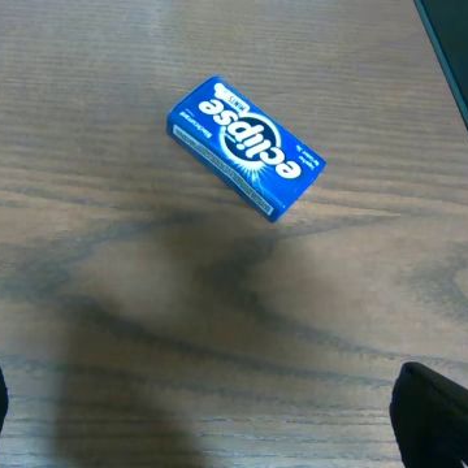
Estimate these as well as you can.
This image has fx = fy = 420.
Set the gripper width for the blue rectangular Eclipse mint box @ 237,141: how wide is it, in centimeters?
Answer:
3.9
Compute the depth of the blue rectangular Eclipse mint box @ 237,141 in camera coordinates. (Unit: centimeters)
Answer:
21.0
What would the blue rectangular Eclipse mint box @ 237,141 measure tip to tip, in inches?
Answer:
3.0
